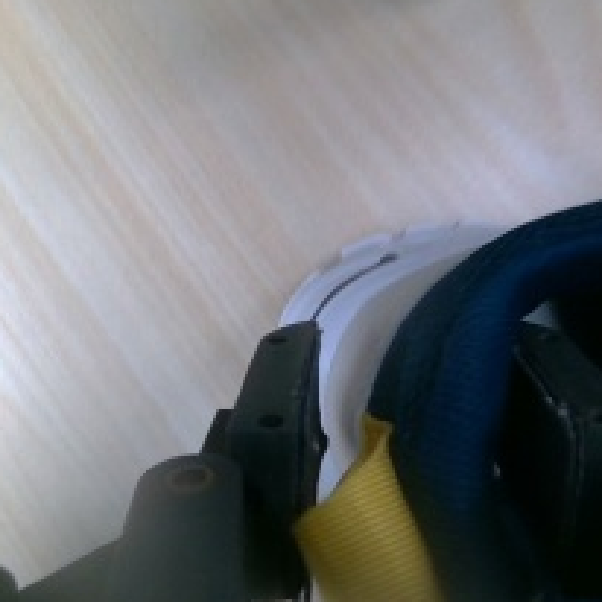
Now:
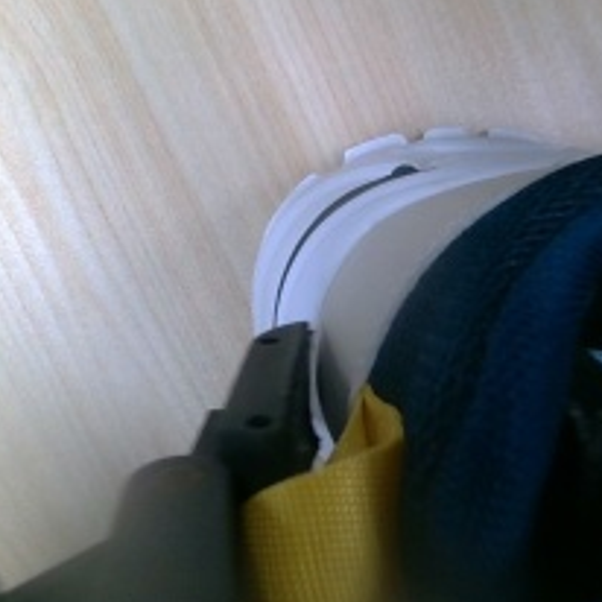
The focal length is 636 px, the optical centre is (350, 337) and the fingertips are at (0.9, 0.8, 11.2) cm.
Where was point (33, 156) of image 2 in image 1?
out of view
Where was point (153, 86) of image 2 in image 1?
[33, 215]
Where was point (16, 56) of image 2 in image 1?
out of view
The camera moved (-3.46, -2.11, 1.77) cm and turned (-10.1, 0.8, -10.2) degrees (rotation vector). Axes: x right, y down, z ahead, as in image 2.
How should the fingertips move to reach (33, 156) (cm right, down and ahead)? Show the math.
Same point in image 1: out of view, so can't triangulate
Estimated depth ≈ 15.3 cm
Right of the camera = (x − centre x) × depth / focal length = (33 − 350) × 15.3 / 636 = -7.6 cm
Down from the camera = (y − centre y) × depth / focal length = (156 − 337) × 15.3 / 636 = -4.4 cm
Offset = (right, down, depth) − fingertips = (-7.6, -4.4, 15.3) − (0.9, 0.8, 11.2) = (-8.5, -5.2, 4.1) cm
Would closing now pinch that exact spot? no
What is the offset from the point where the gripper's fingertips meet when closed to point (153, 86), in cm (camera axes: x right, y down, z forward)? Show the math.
Same point in image 1: (33, 215)
Lens distortion: small
Corrected for the turn = (33, 215) rotated by (10.1, -0.8, 10.2) degrees = (41, 32)
Shift in x = 41 − 153 = -112 px
Pixels from centre = 41 − 350 = -309 px
Depth = (focal length × move right − pixels from centre × move ahead) / shift = (636 × (-3.46) − (-309) × 1.77) / (-112) = (-2200.56 − (-546.93)) / (-112) = -1653.63 / (-112) = 14.8 cm
Right of the camera = (x − centre x) × depth / focal length = (153 − 350) × 14.8 / 636 = -4.6 cm
Down from the camera = (y − centre y) × depth / focal length = (86 − 337) × 14.8 / 636 = -5.8 cm
Offset = (right, down, depth) − fingertips = (-4.6, -5.8, 14.8) − (0.9, 0.8, 11.2) = (-5.5, -6.6, 3.6) cm
Would closing now pinch that exact spot? no
